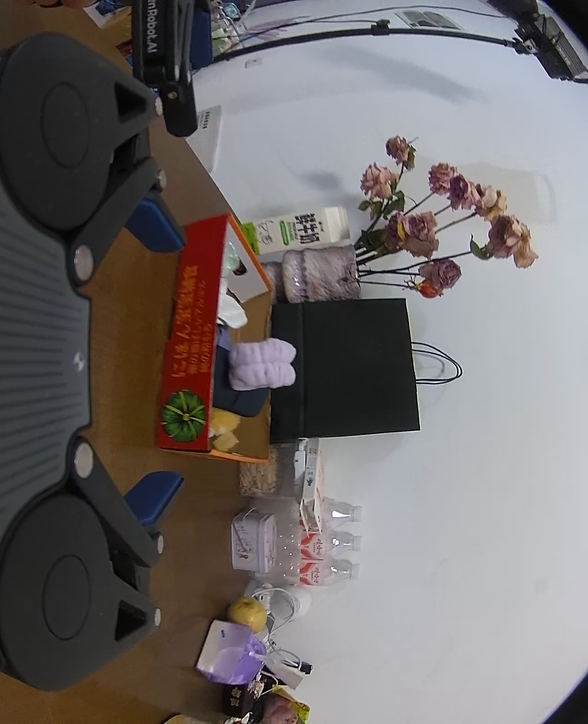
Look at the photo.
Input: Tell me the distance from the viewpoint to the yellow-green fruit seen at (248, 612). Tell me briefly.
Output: It's about 17.9 inches away.
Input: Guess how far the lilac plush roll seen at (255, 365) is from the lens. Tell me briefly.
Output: Approximately 14.9 inches.
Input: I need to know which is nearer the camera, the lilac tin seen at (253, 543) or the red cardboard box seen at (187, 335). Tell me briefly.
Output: Looks like the red cardboard box.
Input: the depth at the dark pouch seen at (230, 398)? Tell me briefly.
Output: The dark pouch seen at (230, 398) sits about 16.6 inches away.
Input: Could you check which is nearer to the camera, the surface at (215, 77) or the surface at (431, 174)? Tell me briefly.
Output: Looks like the surface at (431, 174).
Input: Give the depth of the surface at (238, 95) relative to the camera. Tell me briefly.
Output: Estimated at 41.1 inches.
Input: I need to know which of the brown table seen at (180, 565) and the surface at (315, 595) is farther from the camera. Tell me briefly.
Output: Probably the surface at (315, 595).
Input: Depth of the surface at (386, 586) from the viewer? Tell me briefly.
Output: The camera is 21.7 inches from the surface at (386, 586).
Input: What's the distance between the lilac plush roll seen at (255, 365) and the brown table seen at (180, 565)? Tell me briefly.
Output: approx 11.1 inches
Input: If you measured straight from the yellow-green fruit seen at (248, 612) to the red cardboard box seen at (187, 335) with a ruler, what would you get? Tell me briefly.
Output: Roughly 18.3 inches.
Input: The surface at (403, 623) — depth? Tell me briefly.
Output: 20.2 inches from the camera.
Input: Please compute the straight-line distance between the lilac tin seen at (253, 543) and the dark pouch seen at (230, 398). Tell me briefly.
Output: It's about 11.4 inches.
